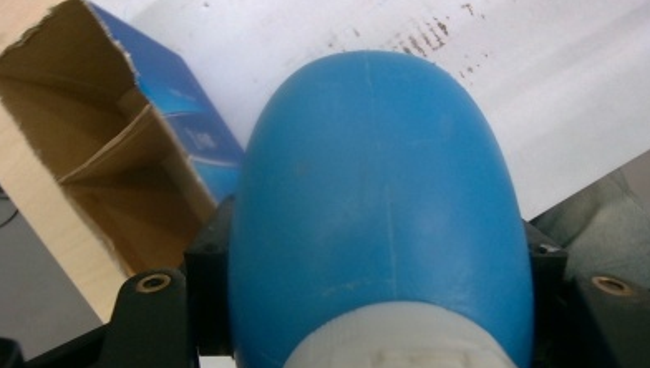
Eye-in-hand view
Tell me the distance between the camera and the divider near [108, 161]. -> 289 mm.
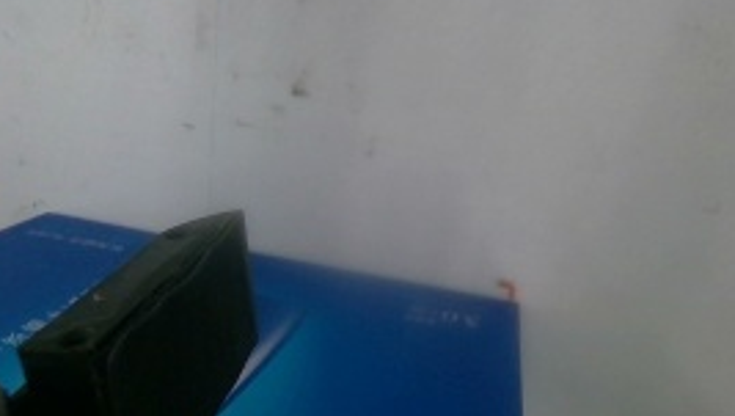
Tell me the distance between the camera and the box near [334, 406]. -> 207 mm.
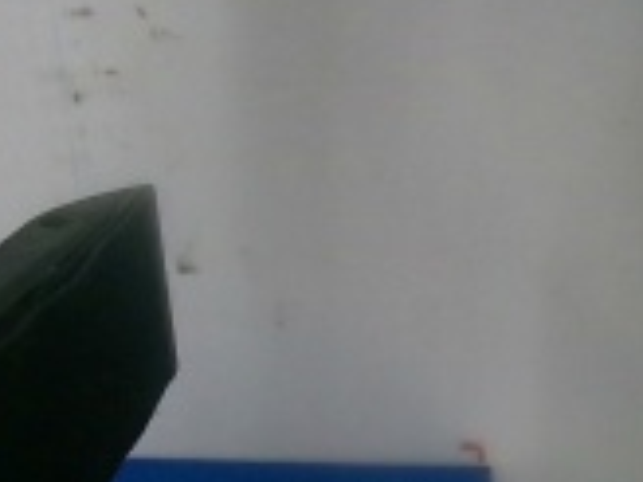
Tell me the distance between the camera and the spot at pixel [433, 393]. -> 343 mm.
